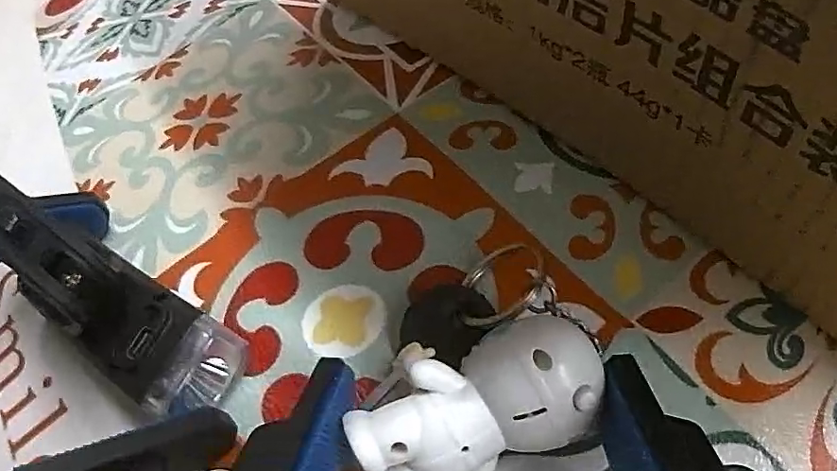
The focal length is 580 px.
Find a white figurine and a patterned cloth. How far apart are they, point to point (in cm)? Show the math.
White figurine: at (530, 387), depth ≈ 10.0 cm
Patterned cloth: at (278, 156), depth ≈ 16.5 cm
Gap across the image ≈ 8.3 cm
Depth gap = 16.5 - 10.0 = 6.5 cm
Total distance = sqrt(gap across the image^2 + depth gap^2) = sqrt(8.3^2 + 6.5^2) = 10.5 cm
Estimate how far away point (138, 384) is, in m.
0.109
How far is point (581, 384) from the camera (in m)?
0.101
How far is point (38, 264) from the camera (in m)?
0.097
